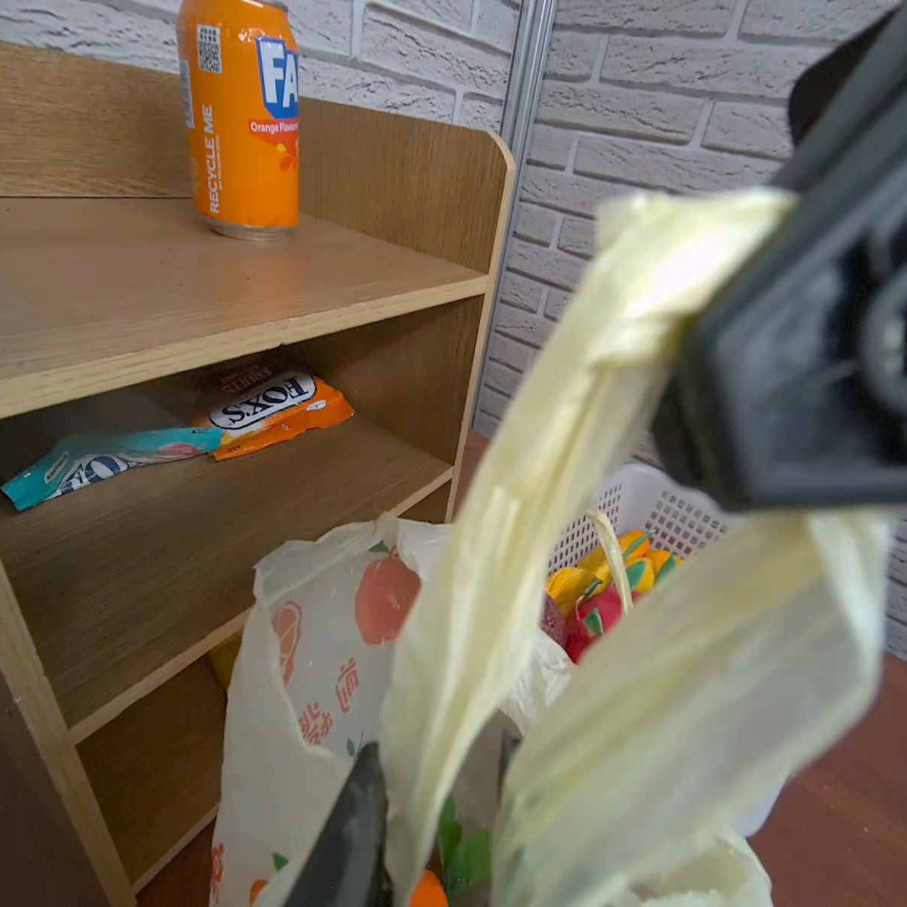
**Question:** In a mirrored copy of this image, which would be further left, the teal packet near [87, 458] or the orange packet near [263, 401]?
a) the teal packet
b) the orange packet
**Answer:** b

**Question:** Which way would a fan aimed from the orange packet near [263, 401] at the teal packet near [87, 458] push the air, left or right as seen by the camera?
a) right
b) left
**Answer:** b

